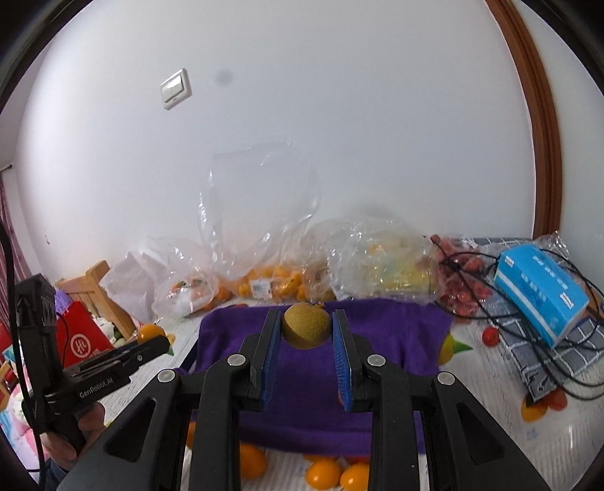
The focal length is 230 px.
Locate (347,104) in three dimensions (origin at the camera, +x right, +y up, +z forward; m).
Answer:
(0.077, 0.285, 0.364)

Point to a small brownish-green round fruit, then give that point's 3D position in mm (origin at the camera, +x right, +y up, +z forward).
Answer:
(307, 331), at (0, -35, 107)

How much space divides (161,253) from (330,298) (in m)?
0.33

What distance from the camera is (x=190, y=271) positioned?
368mm

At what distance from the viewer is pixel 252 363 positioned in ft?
0.25

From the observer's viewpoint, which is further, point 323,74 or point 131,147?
point 131,147

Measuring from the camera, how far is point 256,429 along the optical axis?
0.19 m

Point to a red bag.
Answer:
(80,342)

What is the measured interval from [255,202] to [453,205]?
0.39 meters

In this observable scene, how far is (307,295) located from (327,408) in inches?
8.17

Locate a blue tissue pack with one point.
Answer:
[542,295]

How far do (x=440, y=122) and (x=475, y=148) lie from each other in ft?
0.29

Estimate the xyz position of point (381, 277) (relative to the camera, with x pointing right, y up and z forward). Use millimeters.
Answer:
(107, -28, 318)

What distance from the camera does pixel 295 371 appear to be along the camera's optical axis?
286 millimetres

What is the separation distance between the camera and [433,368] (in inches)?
7.86

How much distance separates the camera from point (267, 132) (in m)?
0.42

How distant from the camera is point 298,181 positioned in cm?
31.8

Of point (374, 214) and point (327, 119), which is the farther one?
point (374, 214)

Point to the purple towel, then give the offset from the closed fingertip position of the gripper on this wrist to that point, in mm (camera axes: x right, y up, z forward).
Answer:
(396, 332), offset (123, -68, 163)

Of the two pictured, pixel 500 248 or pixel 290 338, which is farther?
pixel 500 248

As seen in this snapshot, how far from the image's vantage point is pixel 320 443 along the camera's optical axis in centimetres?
16.9
